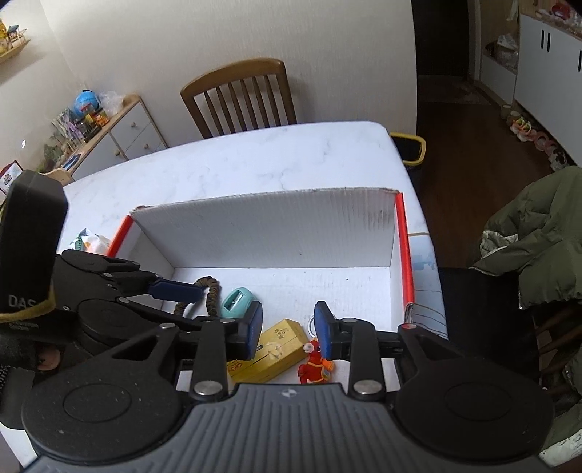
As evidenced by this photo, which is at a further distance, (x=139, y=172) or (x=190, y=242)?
(x=139, y=172)

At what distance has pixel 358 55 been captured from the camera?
0.893 meters

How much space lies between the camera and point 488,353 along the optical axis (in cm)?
41.4

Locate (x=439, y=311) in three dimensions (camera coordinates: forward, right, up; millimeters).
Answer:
(228, 146, -66)

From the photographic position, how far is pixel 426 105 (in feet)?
5.906

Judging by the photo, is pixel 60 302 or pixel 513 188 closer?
pixel 60 302

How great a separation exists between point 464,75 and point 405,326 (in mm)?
3147

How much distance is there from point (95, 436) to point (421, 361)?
0.081 metres

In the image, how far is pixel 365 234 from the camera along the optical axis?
23.9 cm

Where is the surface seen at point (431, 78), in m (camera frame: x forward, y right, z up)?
(2.072, 1.430, 1.633)

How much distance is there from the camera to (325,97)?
1.069m

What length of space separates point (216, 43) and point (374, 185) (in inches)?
39.65

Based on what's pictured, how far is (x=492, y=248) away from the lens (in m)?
0.551

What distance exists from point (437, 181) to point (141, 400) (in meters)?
1.566

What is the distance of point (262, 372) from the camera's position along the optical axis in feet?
0.688

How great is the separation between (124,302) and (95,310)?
0.029m

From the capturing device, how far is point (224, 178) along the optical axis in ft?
1.450

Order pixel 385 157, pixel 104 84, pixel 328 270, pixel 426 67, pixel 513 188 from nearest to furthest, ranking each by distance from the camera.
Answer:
pixel 328 270 < pixel 385 157 < pixel 104 84 < pixel 513 188 < pixel 426 67

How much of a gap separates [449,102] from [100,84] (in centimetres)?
249.7

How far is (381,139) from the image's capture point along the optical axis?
411 mm

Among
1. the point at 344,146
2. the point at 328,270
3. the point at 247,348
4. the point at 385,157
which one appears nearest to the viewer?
the point at 247,348

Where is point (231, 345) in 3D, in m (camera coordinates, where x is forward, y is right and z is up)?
(0.091, -0.020, -0.037)

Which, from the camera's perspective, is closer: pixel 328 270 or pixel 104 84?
pixel 328 270
